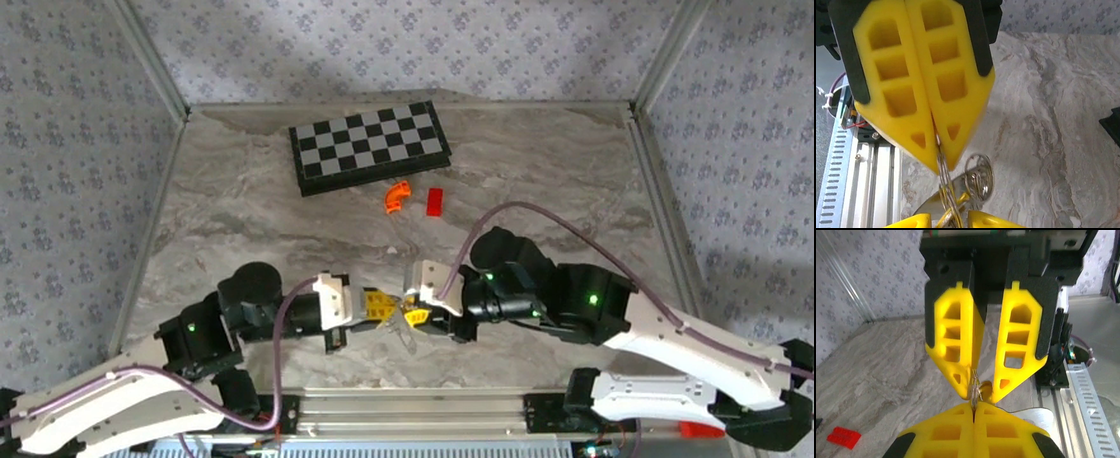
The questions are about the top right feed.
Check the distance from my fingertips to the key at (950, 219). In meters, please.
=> 0.003
